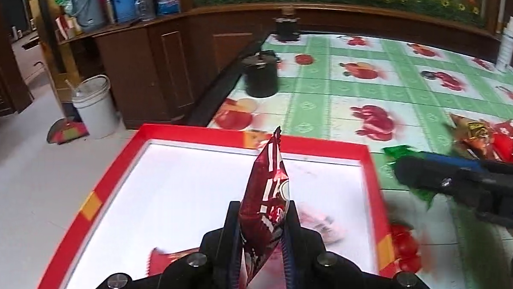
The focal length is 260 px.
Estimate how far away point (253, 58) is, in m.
0.413
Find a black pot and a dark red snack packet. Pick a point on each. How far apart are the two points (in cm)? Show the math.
Black pot: pixel (260, 69), depth ≈ 39.3 cm
Dark red snack packet: pixel (265, 202), depth ≈ 10.1 cm
Offset across the image ≈ 13.3 cm
Depth offset = 39.3 - 10.1 = 29.2 cm
Distance = √(offset across the image² + depth offset²) = √(13.3² + 29.2²) = 32.1 cm
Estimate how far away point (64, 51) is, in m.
1.492
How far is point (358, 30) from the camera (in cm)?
121.5
